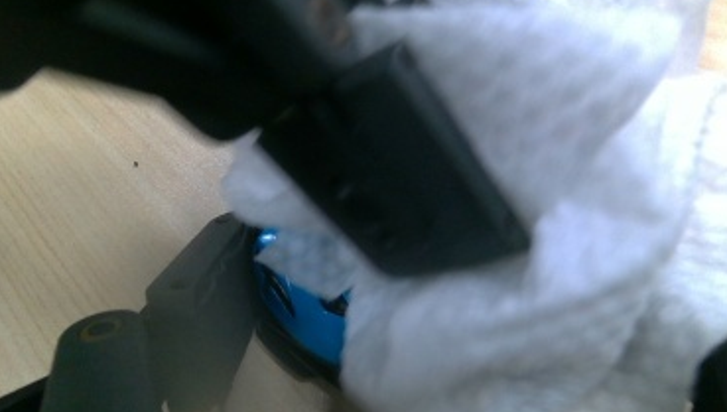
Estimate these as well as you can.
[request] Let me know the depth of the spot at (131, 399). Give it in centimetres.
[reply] Somewhere near 4.8 cm.
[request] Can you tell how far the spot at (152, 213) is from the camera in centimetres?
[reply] 11.7 cm or so.
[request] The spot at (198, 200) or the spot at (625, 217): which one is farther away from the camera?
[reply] The spot at (198, 200), by depth.
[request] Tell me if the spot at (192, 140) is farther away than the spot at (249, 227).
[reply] yep
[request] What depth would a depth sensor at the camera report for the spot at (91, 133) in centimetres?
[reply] Roughly 13.2 cm from the viewpoint.
